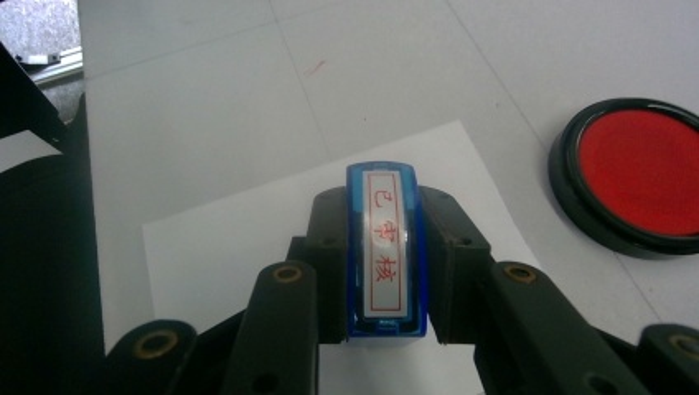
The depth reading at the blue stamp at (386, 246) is 8 centimetres.
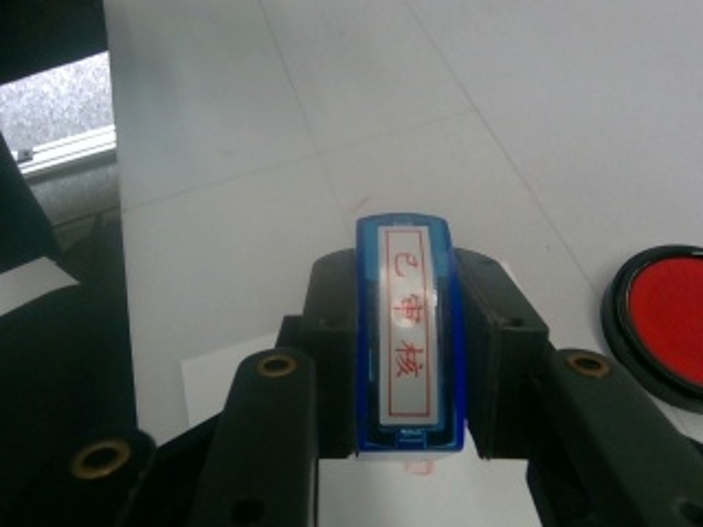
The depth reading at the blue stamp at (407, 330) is 8 centimetres.
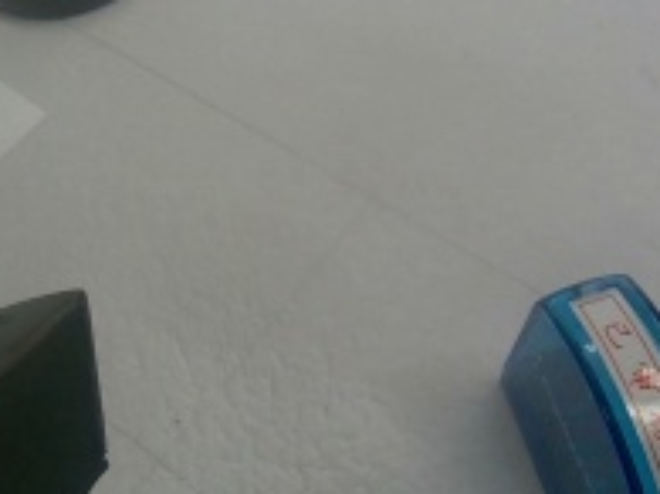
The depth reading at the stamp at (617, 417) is 12 centimetres.
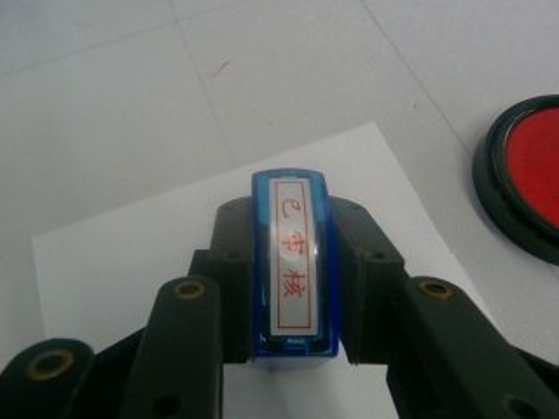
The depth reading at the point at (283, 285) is 8 centimetres.
